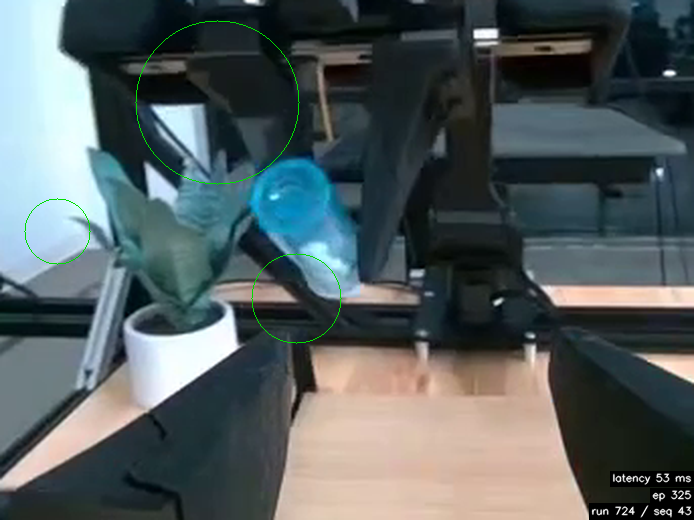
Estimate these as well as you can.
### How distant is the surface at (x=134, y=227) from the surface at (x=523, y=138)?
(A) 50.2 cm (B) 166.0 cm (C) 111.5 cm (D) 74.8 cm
(D) 74.8 cm

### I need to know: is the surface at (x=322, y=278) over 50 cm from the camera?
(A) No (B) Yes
(A) No

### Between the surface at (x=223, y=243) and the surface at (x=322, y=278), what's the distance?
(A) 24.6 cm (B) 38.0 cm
(B) 38.0 cm

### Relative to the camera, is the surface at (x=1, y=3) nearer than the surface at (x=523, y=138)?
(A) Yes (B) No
(B) No

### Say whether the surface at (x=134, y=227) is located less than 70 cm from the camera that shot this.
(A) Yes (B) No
(A) Yes

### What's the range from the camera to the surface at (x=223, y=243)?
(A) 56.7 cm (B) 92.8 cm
(A) 56.7 cm

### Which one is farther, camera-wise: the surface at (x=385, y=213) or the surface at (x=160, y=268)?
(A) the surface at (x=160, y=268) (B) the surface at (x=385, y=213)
(A) the surface at (x=160, y=268)

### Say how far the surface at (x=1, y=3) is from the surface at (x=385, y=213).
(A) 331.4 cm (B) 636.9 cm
(A) 331.4 cm

